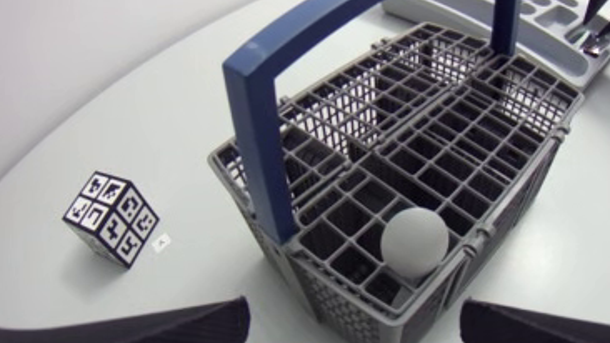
Do you know how wide the white utensil at [417, 242] is?
A) 0.06 metres B) 0.03 metres
B)
please estimate depth for the basket at [387, 125]
A) 0.06 metres B) 0.21 metres C) 0.12 metres
B)
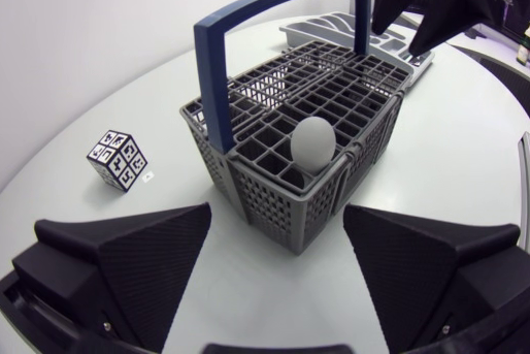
Do you know how wide the white spoon at [313, 146] is?
A) 0.04 metres B) 0.03 metres C) 0.06 metres
B)
please estimate depth for the white spoon at [313, 146]
A) 0.22 metres B) 0.13 metres
B)
